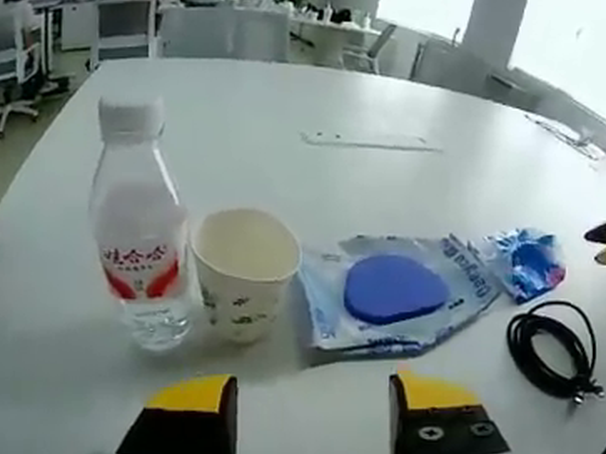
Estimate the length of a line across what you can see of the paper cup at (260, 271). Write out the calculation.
Physical span ≈ 6.3 cm
Opposite edges: (201, 283), (297, 264)
Span in the image = √((297 − 201)² + (283 − 264)²) = 98 px
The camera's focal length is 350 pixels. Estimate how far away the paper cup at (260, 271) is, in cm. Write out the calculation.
Depth = focal length × physical span / span in the image = 350 × 6.3 / 98 = 22.5 cm
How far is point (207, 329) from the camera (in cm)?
25.3
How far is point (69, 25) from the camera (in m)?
3.424
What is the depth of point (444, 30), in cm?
320.1
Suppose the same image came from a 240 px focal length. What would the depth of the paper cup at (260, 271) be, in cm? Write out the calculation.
Depth = focal length × physical span / span in the image = 240 × 6.3 / 98 = 15.4 cm
